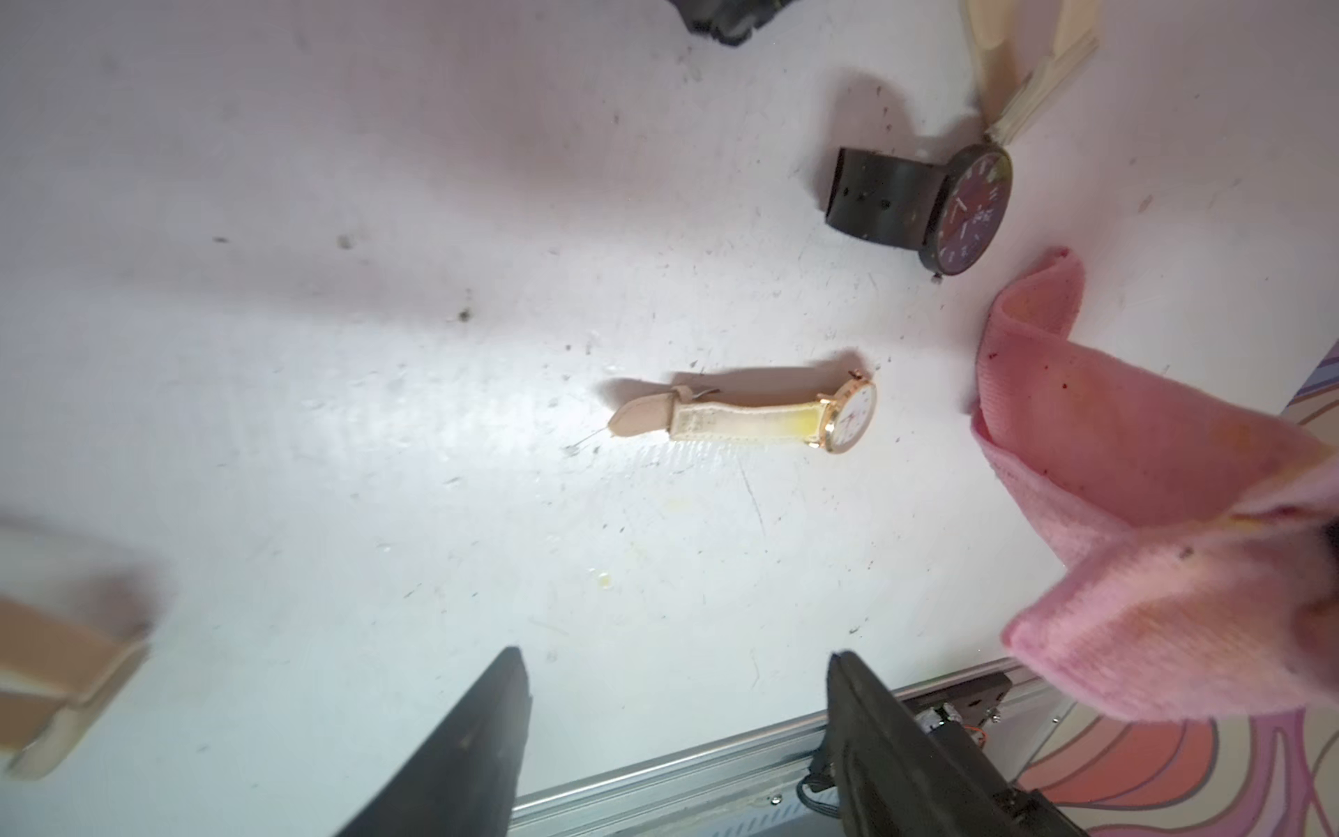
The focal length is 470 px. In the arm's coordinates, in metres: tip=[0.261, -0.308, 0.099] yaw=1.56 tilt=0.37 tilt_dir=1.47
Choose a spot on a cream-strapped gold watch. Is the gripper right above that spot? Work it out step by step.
Cream-strapped gold watch: pixel (830, 423)
Going straight down, the gripper lands at: (585, 449)
Offset right in the picture ≈ 0.096 m
Offset up in the picture ≈ -0.003 m
Picture right, in the arm's axes = (cos(yaw), sin(yaw)) = (cos(1.56), sin(1.56)) = (0.011, 1.000)
Picture up, in the arm's axes = (-sin(yaw), cos(yaw)) = (-1.000, 0.011)
Move = offset right × picture right + offset up × picture up = 0.096 × (0.011, 1.000) + (-0.003) × (-1.000, 0.011) = (0.004, 0.096) m
Goal = tip + move = (0.261, -0.308) + (0.004, 0.096) = (0.265, -0.212) m
Distance to move = √(0.004² + 0.096²) = 0.096 m
Lined up (within 0.02 m)? 0.096 ≥ 0.02, so no
